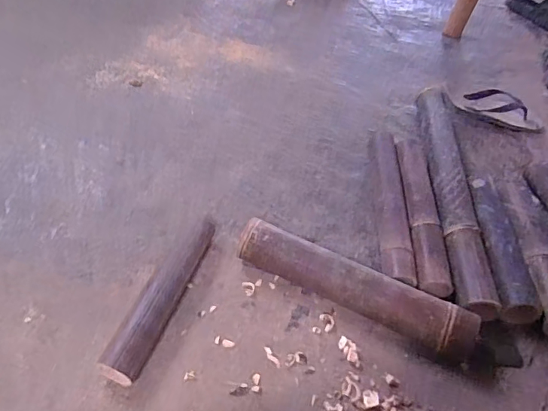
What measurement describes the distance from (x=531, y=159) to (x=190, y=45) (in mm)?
917

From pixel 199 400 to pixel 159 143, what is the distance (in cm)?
55.2

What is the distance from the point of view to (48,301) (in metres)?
0.692

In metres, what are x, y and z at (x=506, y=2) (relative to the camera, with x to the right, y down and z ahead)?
(0.837, -0.729, 1.617)

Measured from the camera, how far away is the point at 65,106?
1.024 meters

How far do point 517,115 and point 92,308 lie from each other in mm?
1007

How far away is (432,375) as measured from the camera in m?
0.653

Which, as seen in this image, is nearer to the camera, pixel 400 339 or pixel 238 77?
pixel 400 339

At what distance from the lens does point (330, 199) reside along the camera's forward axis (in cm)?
88.7

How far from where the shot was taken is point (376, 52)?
1312mm

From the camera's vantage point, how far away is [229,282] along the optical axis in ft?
2.450

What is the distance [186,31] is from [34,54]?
40.8cm

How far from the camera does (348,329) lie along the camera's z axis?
0.699 m

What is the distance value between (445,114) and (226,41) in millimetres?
658

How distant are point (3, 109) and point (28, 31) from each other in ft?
1.212

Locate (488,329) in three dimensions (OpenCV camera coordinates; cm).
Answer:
(33.7, 19.4, 70.5)

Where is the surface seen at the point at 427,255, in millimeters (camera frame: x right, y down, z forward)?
(252, 82, 740)

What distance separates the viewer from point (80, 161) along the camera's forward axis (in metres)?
0.918

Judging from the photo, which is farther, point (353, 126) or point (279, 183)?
point (353, 126)

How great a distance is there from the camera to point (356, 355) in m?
0.659

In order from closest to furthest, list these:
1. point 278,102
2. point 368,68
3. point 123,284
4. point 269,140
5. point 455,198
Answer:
point 123,284 < point 455,198 < point 269,140 < point 278,102 < point 368,68

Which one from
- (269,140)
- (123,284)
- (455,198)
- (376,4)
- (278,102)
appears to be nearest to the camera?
(123,284)

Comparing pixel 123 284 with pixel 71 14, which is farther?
pixel 71 14
